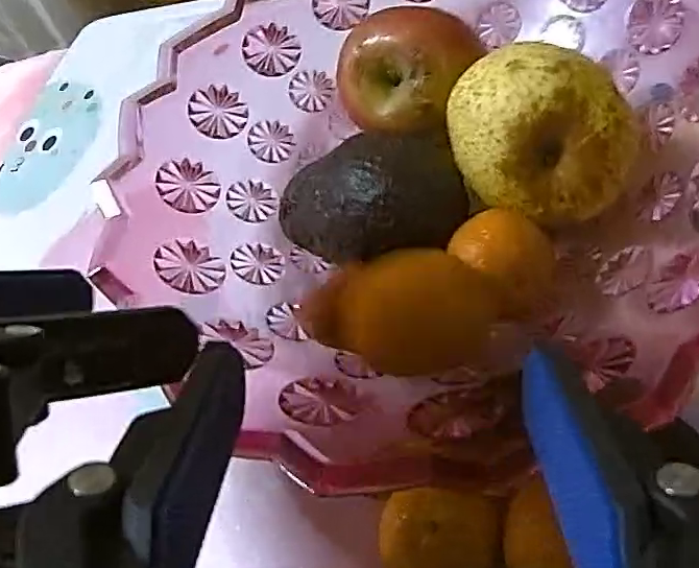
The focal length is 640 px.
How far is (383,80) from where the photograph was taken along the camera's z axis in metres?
0.257

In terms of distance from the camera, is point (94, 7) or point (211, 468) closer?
point (211, 468)

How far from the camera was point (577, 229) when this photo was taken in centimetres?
24.1

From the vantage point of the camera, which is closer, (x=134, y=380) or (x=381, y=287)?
(x=134, y=380)

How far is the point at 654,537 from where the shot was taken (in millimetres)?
72

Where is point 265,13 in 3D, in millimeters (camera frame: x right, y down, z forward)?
(-44, -135, 299)

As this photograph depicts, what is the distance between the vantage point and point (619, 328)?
192mm

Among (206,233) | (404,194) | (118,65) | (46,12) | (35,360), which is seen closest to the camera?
(35,360)

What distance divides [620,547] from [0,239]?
1.330ft

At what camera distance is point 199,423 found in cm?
9.9

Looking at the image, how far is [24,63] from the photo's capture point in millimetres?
747

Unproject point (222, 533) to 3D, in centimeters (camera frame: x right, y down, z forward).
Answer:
(-5.2, 10.2, 24.3)

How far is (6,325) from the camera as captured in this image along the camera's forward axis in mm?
122

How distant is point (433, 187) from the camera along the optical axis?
22.6 centimetres

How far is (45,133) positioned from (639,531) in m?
0.447

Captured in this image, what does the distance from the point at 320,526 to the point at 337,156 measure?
0.142 metres

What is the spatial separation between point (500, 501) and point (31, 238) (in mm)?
313

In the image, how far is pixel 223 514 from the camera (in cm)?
24.7

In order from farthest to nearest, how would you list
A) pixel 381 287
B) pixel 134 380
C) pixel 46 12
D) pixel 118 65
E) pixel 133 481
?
1. pixel 46 12
2. pixel 118 65
3. pixel 381 287
4. pixel 134 380
5. pixel 133 481

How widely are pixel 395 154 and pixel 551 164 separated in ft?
0.186

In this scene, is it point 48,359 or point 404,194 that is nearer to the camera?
point 48,359

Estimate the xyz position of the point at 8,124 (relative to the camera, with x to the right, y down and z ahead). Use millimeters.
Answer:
(-415, -178, 676)

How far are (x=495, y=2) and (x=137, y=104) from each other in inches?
7.08
